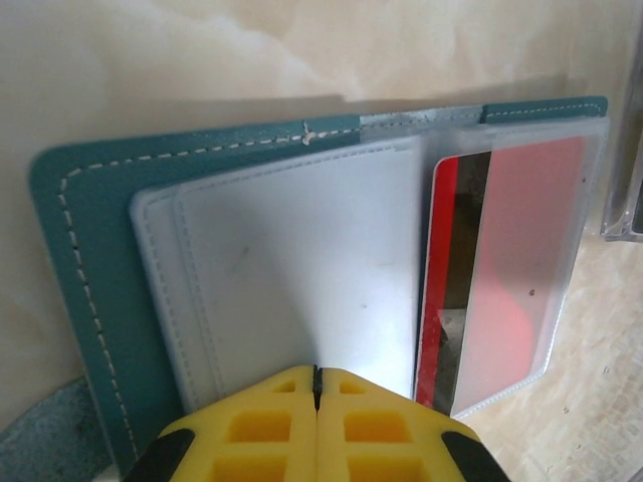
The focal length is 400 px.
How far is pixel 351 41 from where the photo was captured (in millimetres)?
78

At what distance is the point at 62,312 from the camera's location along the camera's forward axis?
0.065m

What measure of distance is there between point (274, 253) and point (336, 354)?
0.032 meters

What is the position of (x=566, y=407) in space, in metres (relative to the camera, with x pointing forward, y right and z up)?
(0.244, 0.157, -0.102)

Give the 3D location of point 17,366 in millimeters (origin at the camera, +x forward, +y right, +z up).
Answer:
(63, -48, -20)

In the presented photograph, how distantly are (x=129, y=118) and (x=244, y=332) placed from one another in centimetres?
4.3

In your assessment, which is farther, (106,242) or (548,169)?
(548,169)

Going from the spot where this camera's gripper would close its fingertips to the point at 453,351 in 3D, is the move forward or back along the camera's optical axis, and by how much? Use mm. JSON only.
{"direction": "forward", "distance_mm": 21}

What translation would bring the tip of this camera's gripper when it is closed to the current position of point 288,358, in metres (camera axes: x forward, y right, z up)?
(-0.008, -0.006, 0.009)

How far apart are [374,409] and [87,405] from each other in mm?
52

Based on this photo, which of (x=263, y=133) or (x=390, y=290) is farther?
(x=390, y=290)

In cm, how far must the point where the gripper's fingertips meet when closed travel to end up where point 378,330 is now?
2.0

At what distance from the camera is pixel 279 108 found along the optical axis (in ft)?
0.245

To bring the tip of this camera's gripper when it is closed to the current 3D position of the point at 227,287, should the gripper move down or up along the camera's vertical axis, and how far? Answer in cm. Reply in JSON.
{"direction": "up", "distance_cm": 2.6}

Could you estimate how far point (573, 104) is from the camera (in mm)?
118

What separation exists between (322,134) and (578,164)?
0.268ft

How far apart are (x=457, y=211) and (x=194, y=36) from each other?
0.068 meters

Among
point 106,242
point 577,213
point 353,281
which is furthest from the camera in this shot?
point 577,213

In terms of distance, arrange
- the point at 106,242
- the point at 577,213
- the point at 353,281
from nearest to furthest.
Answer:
1. the point at 106,242
2. the point at 353,281
3. the point at 577,213

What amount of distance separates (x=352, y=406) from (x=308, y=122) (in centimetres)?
5.3

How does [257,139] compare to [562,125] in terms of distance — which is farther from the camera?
[562,125]

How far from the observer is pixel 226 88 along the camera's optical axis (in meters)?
0.068

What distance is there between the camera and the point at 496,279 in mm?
112

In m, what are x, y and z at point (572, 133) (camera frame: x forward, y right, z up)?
(0.106, 0.070, 0.030)

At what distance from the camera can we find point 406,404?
0.072 meters

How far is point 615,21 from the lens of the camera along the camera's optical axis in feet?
0.433

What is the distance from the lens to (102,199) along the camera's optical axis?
0.060 meters
